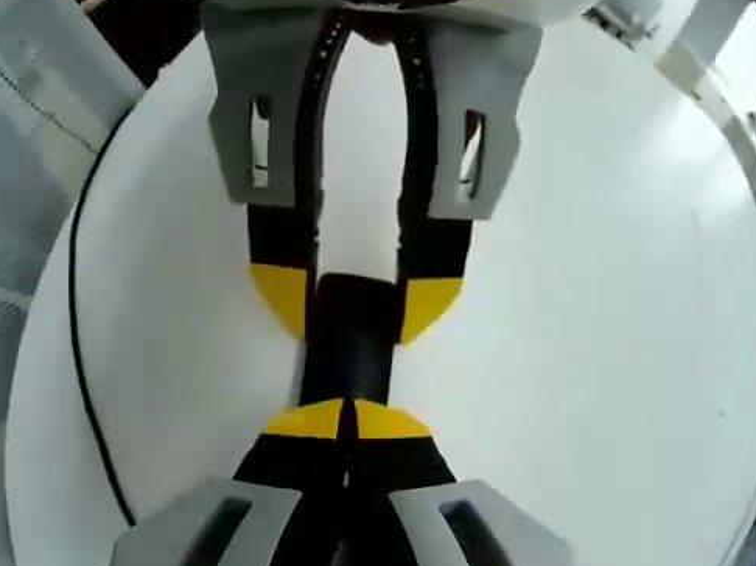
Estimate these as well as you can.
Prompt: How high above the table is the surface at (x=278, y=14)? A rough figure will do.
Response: 0.12 m

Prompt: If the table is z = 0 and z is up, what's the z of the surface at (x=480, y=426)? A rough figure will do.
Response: 0.00 m

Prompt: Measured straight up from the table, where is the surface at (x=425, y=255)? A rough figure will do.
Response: 0.06 m

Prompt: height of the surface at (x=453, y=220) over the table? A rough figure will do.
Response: 0.07 m

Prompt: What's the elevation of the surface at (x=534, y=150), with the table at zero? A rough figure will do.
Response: 0.00 m

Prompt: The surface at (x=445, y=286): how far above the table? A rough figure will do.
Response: 0.05 m

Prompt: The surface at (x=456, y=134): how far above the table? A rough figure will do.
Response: 0.09 m

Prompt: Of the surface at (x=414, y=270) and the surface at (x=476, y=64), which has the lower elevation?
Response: The surface at (x=414, y=270)

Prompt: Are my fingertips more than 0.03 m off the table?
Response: No

